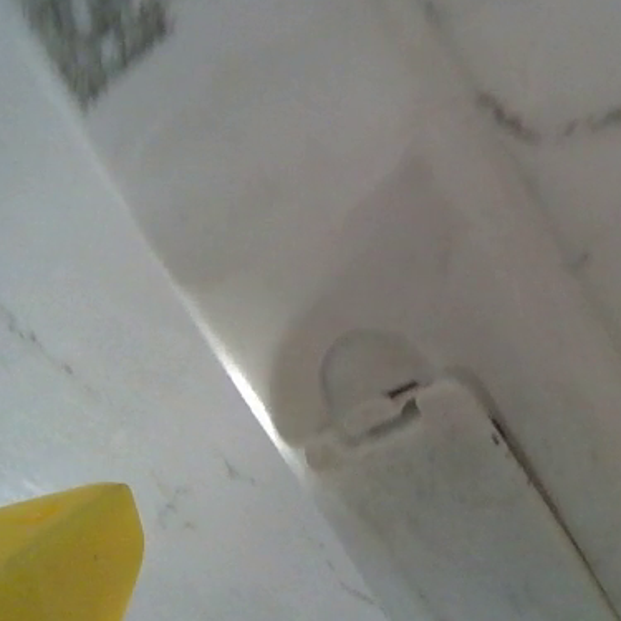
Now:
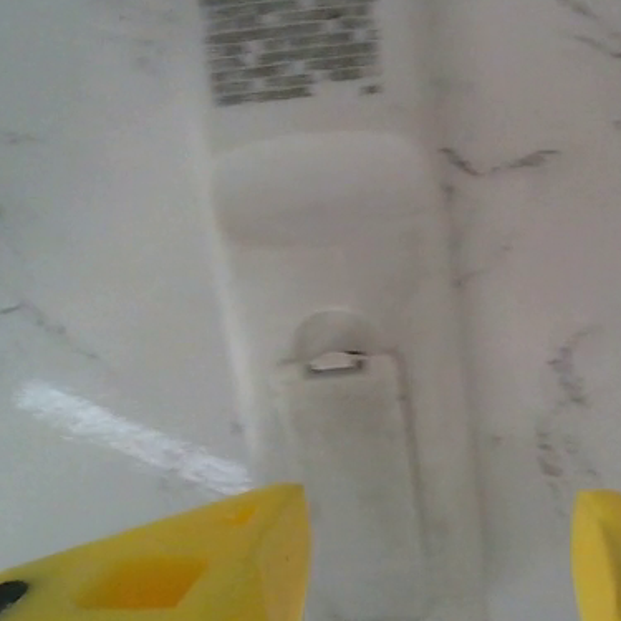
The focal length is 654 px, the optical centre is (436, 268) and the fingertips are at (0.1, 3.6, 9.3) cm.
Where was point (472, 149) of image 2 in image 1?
[531, 95]
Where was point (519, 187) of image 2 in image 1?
[617, 155]
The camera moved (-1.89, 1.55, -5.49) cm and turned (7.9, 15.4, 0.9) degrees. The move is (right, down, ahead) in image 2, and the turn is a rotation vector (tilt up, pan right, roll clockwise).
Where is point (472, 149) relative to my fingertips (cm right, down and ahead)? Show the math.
Same point in image 1: (531, 95)
Lens distortion: small
Corrected for the turn = (531, 95) rotated by (-7.9, -15.4, -0.9) degrees = (352, 189)
Shift in x = 352 - 472 = -120 px
Pixels from centre = 352 - 436 = -84 px
Depth = (focal length × move right - pixels from centre × move ahead) / shift = (654 × (-1.89) - (-84) × (-5.49)) / (-120) = (-1236.06 - 461.16) / (-120) = -1697.22 / (-120) = 14.1 cm
Right of the camera = (x - centre x) × depth / focal length = (472 - 436) × 14.1 / 654 = 0.8 cm
Down from the camera = (y - centre y) × depth / focal length = (149 - 268) × 14.1 / 654 = -2.6 cm
Offset = (right, down, depth) - fingertips = (0.8, -2.6, 14.1) - (0.1, 3.6, 9.3) = (0.7, -6.2, 4.8) cm
Would the fingertips close on that exact spot? no
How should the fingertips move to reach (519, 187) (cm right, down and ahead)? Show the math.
Same point in image 1: (617, 155)
Lens distortion: small
Corrected for the turn = (617, 155) rotated by (-7.9, -15.4, -0.9) degrees = (434, 248)
Shift in x = 434 - 519 = -85 px
Pixels from centre = 434 - 436 = -2 px
Depth = (focal length × move right - pixels from centre × move ahead) / shift = (654 × (-1.89) - (-2) × (-5.49)) / (-85) = (-1236.06 - 10.98) / (-85) = -1247.04 / (-85) = 14.7 cm
Right of the camera = (x - centre x) × depth / focal length = (519 - 436) × 14.7 / 654 = 1.9 cm
Down from the camera = (y - centre y) × depth / focal length = (187 - 268) × 14.7 / 654 = -1.8 cm
Offset = (right, down, depth) - fingertips = (1.9, -1.8, 14.7) - (0.1, 3.6, 9.3) = (1.8, -5.4, 5.4) cm
Would the fingertips close on that exact spot? no
